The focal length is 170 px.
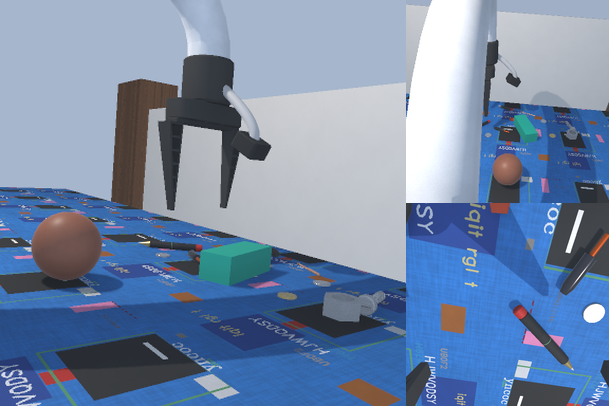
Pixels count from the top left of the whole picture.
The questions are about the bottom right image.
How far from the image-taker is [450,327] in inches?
6.74

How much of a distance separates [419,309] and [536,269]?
0.11 meters

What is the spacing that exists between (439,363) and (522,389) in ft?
0.33

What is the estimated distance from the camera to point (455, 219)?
13.4 centimetres

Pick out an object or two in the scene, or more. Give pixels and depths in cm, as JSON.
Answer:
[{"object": "coin", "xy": [594, 312], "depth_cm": 15.7}, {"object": "pen", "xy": [541, 335], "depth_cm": 15.9}]

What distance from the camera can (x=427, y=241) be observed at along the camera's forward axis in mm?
141

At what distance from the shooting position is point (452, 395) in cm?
21.1

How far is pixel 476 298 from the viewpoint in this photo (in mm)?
158

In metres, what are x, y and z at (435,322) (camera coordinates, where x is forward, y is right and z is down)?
(0.170, -0.069, 0.018)

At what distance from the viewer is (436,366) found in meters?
0.19

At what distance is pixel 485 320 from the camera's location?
16.7 cm

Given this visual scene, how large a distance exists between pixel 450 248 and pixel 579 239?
0.10m

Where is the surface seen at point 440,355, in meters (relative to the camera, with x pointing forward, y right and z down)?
(0.186, -0.071, 0.054)

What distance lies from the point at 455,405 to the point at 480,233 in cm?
20.6

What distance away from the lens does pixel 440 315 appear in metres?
0.17
